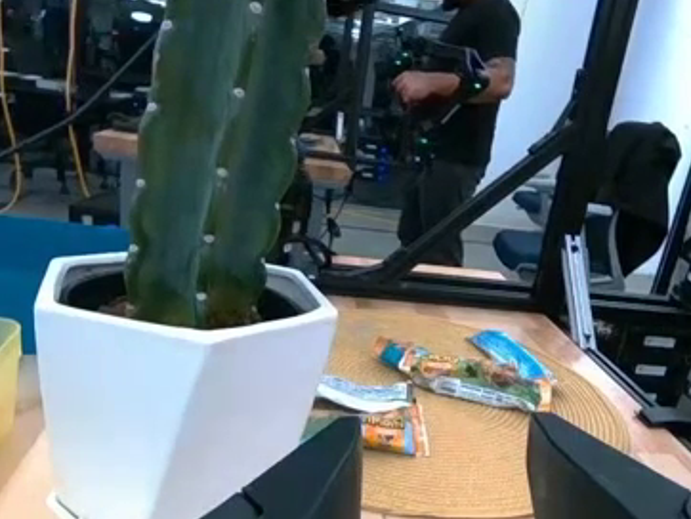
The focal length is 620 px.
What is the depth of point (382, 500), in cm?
41.3
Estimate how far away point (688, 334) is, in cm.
85.4
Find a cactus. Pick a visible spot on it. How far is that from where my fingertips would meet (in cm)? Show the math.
Where the fingertips would meet: pixel (451, 445), depth ≈ 11.0 cm
Cactus: pixel (239, 33), depth ≈ 24.4 cm
Ahead = object depth - fingertip depth = 24.4 - 11.0 = 13.4 cm
Right of the fingertips ≈ -7.1 cm
Down from the fingertips ≈ -14.0 cm
Straight-line distance = √(ahead² + right² + down²) = √(13.4² + (-7.1)² + (-14.0)²) = 20.6 cm
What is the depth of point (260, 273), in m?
0.303
